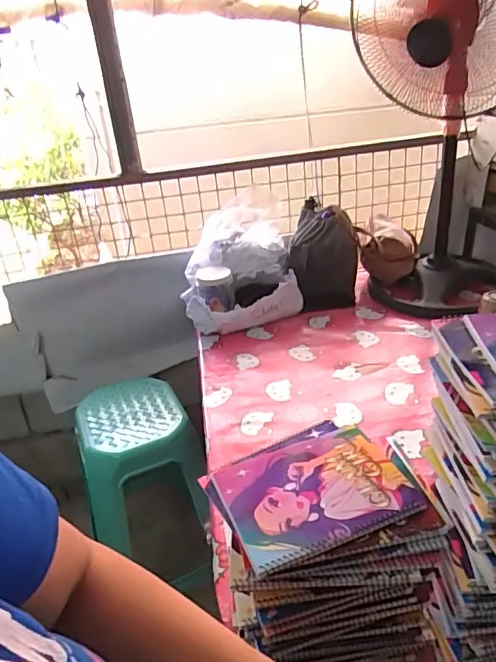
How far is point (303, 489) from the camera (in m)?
0.580
